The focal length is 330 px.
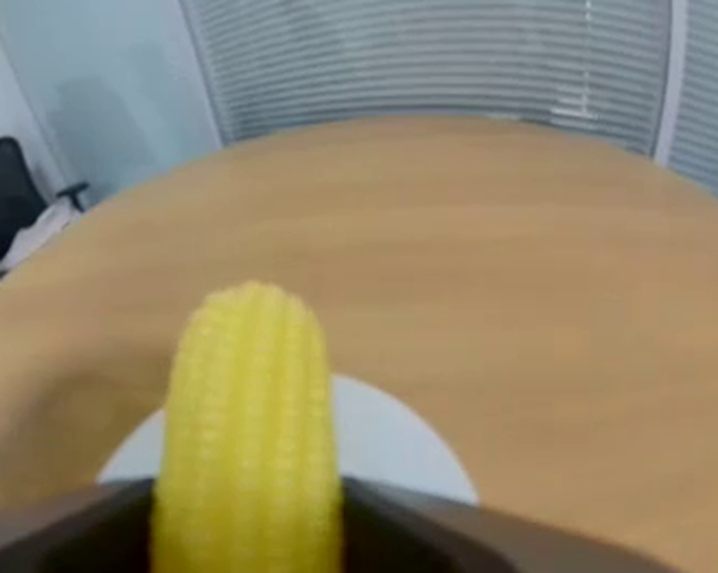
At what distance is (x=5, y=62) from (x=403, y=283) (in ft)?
6.66

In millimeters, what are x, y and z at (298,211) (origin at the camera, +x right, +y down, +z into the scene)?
(-60, -80, 344)

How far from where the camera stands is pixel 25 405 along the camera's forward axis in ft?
0.44

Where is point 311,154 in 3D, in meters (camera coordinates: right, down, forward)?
(-0.068, -0.218, 0.531)

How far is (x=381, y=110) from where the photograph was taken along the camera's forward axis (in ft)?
2.45

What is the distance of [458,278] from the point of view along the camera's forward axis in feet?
0.77

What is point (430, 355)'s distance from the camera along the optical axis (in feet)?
0.59

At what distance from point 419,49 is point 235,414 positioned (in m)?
0.79

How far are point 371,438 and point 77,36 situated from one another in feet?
4.86

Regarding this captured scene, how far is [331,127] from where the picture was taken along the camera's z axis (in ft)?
2.30

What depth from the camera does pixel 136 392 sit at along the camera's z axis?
15.3cm

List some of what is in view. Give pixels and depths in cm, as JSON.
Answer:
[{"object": "plate", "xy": [403, 440], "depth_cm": 12.3}, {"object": "cob", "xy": [246, 515], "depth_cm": 6.2}]

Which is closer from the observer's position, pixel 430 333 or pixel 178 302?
pixel 430 333

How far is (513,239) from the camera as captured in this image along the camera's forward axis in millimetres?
275

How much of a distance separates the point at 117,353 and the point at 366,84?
2.499 feet

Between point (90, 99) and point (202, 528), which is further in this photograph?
point (90, 99)

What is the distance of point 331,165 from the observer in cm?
47.1

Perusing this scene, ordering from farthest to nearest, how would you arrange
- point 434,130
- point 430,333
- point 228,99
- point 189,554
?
point 228,99, point 434,130, point 430,333, point 189,554
